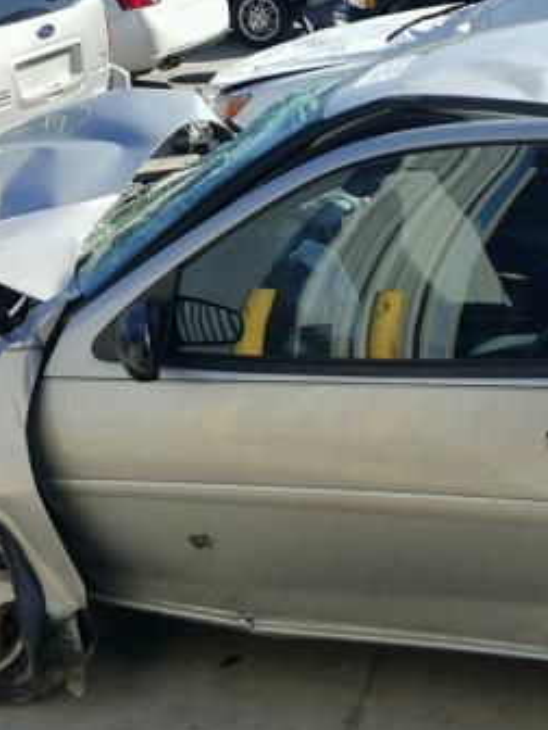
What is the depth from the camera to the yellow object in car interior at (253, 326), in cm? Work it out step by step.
Edge pixels: (262, 288), (247, 356)
Real span across the view ≈ 15.7 cm
Span in the image = √((262 - 247)² + (356 - 288)²) = 70 px
Focal length ≈ 1250 px
Depth = focal length · real span / span in the image = 1250 · 15.7 / 70 = 280.4 cm
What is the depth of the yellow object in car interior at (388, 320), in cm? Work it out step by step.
Edge pixels: (389, 289), (382, 360)
Real span across the view ≈ 15.6 cm
Span in the image = √((389 - 382)² + (360 - 289)²) = 71 px
Depth = focal length · real span / span in the image = 1250 · 15.6 / 71 = 274.6 cm
